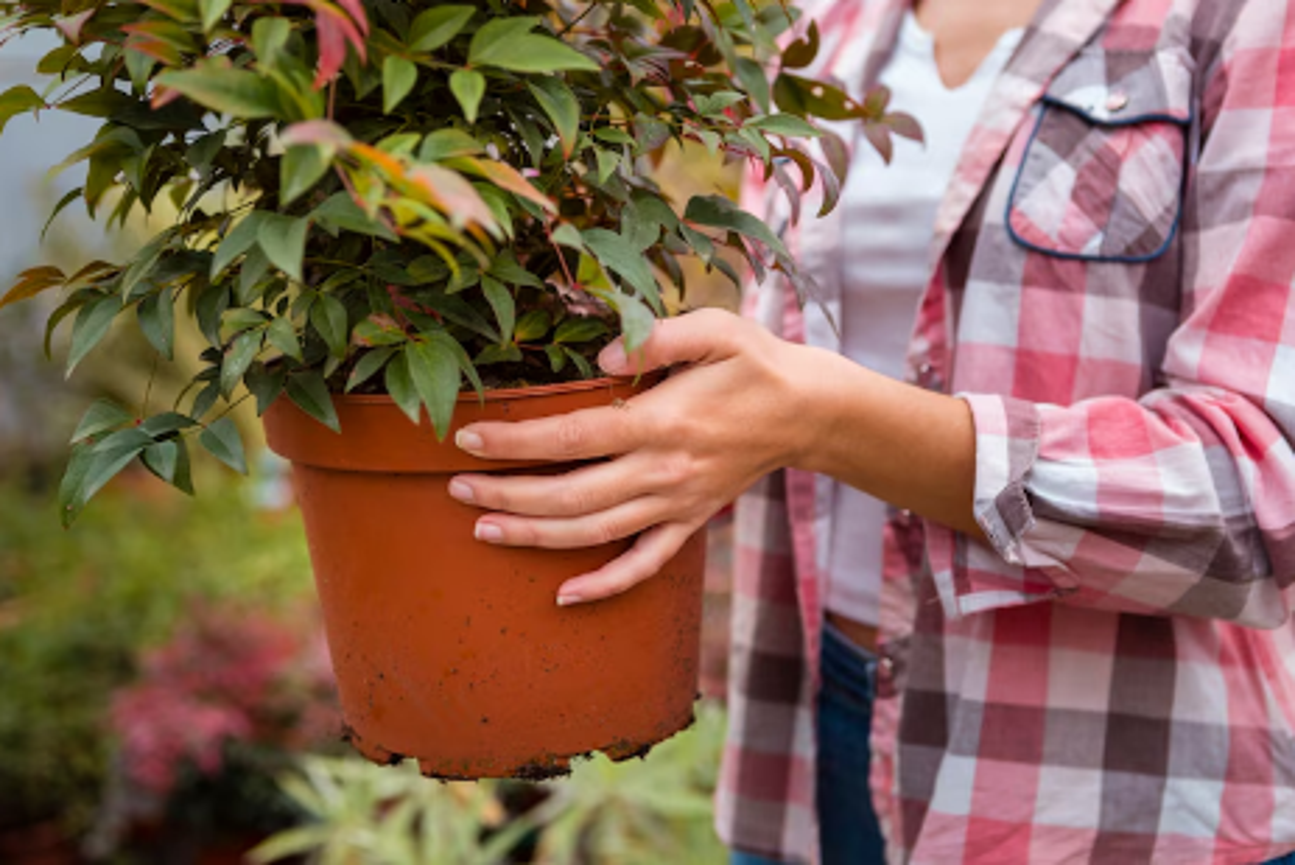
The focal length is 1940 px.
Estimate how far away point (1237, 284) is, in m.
1.000
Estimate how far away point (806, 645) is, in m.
1.235
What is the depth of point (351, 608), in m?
0.941
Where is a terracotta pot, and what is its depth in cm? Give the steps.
Location: (479, 603)
Edge pixels: (267, 418), (641, 748)
Span in the image = sqrt((641 - 267)^2 + (748 - 418)^2) = 499 px
Actual span: about 24.0 cm
Depth = focal length * actual span / span in the image = 1940 * 24.0 / 499 = 93.3 cm
